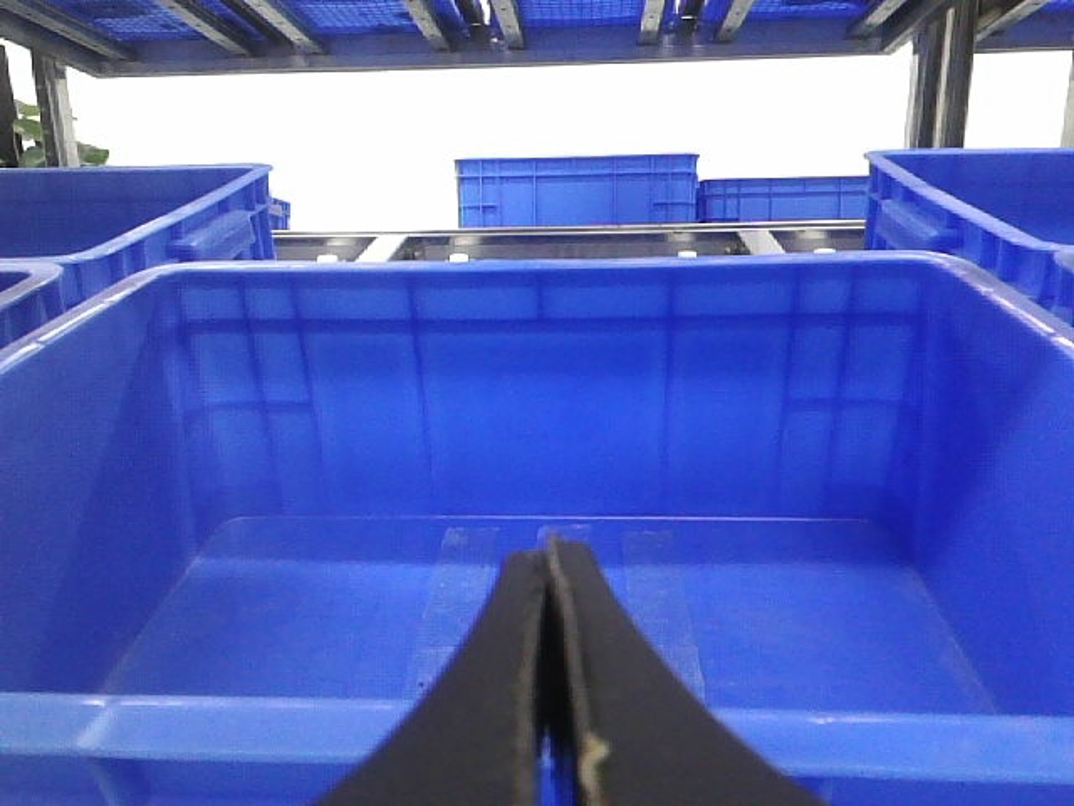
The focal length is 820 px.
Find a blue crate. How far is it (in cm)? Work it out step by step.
Location: (640, 188)
Edges: (459, 194), (695, 187)
Apparent span = sqrt((695 - 459)**2 + (194 - 187)**2) = 236 px
True span ~ 38.6 cm
Depth = focal length * true span / apparent span = 820 * 38.6 / 236 = 134.1 cm
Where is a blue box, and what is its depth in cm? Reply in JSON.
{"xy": [274, 471], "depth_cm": 48.1}
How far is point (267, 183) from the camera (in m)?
0.709
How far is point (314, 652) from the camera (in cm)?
39.3
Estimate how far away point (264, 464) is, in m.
0.479
